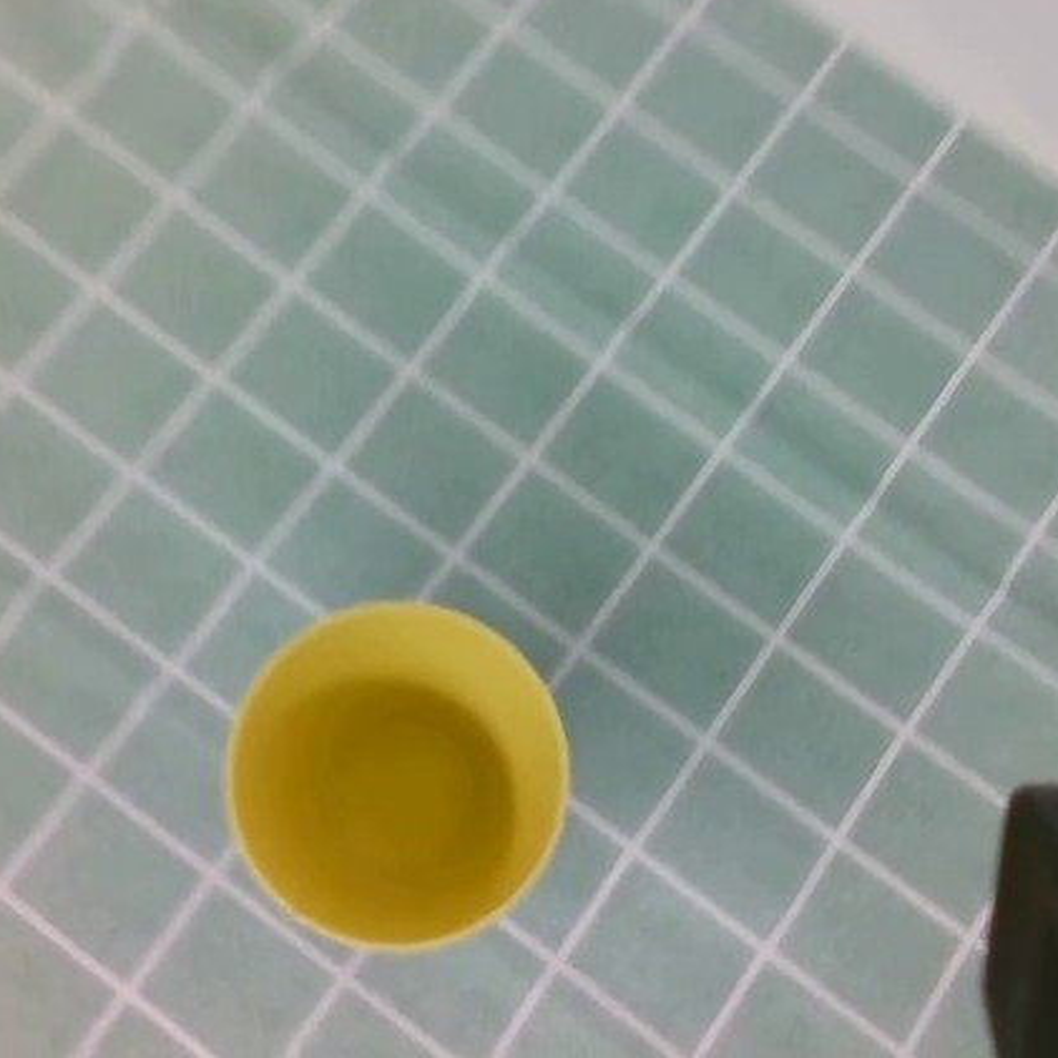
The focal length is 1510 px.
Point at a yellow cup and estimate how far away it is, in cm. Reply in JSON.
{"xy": [398, 775], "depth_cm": 43.0}
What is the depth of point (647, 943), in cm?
45.2
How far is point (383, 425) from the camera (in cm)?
48.6
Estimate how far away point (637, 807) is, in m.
0.462
